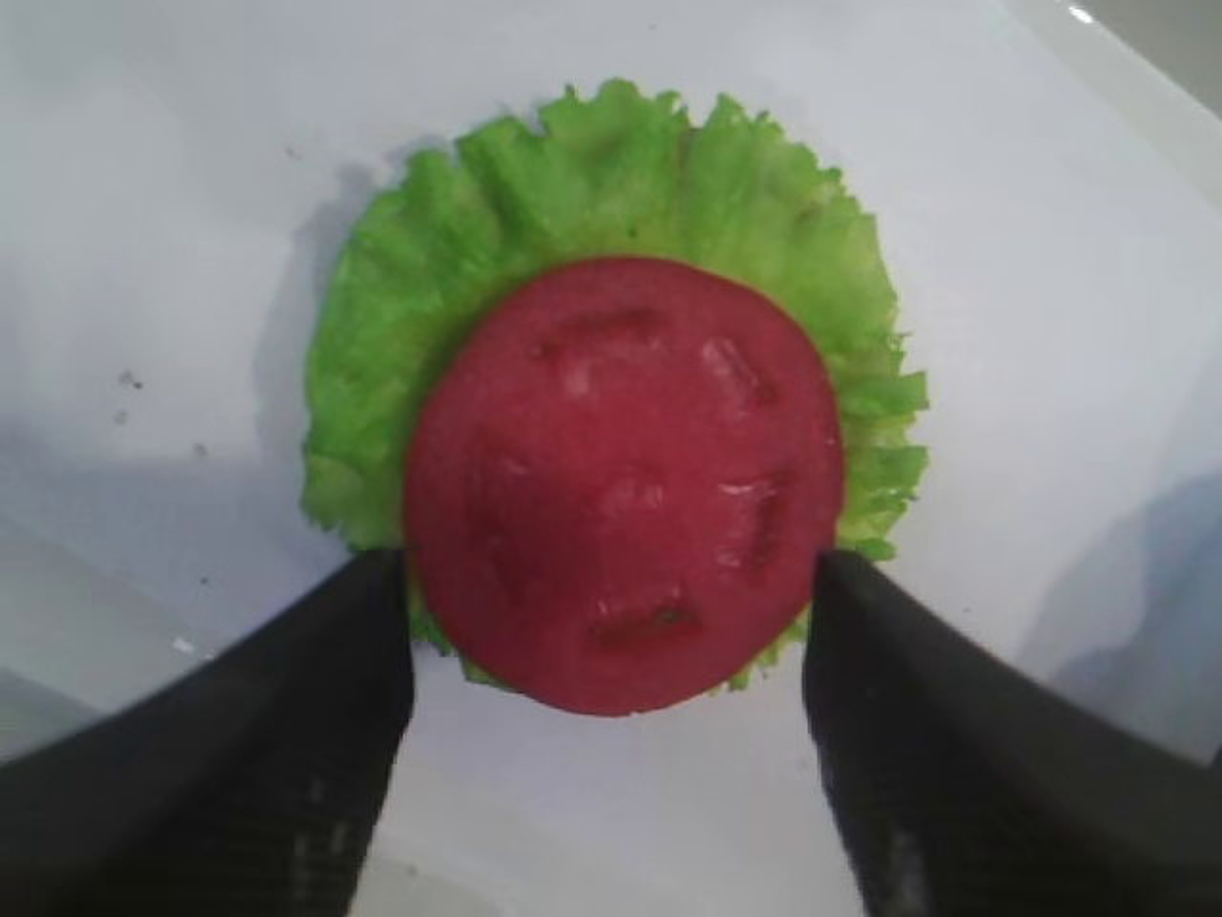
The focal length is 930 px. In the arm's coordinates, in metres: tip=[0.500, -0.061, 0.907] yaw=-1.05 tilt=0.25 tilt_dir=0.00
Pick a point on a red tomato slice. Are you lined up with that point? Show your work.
Red tomato slice: pixel (621, 488)
Spot straight below the gripper: (585, 543)
Error right in the image ≈ 0.006 m
Error up in the image ≈ 0.009 m
Image right, in the arm's axes = (cos(yaw), sin(yaw)) = (cos(-1.05), sin(-1.05)) = (0.498, -0.867)
Image up, in the arm's axes = (-sin(yaw), cos(yaw)) = (0.867, 0.498)
Move = error right × image right + error up × image up = 0.006 × (0.498, -0.867) + 0.009 × (0.867, 0.498) = (0.011, -0.001) m
Target = tip + move = (0.500, -0.061) + (0.011, -0.001) = (0.511, -0.062) m
Length of the move = √(0.011² + (-0.001)²) = 0.011 m
Lined up (within 0.02 m)? 0.011 < 0.02, so yes
